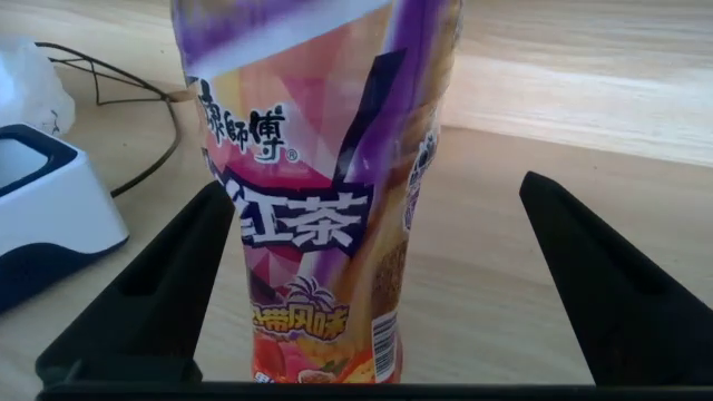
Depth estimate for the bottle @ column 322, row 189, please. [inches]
approx. 3.0 in
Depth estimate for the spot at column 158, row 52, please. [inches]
approx. 18.6 in
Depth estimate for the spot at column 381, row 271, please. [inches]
approx. 4.0 in
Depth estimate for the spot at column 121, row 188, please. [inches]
approx. 11.3 in
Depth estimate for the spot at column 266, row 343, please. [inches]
approx. 4.5 in
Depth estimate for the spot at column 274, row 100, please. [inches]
approx. 2.6 in
